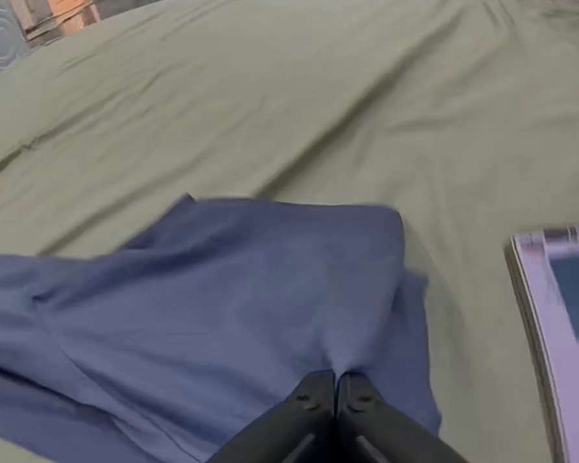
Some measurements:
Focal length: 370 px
more distant: the spot at (229, 76) or the spot at (511, 363)	The spot at (229, 76).
closer to viewer the spot at (152, 26) vs the spot at (80, 150)	The spot at (80, 150).
the spot at (535, 322)/the spot at (496, 32) closer to camera	The spot at (535, 322).
range to the spot at (57, 225)	12.1 inches.
line length the spot at (496, 32) to the spot at (229, 76)	14.7 inches.
est. distance the spot at (511, 363) to the spot at (80, 150)	18.3 inches.
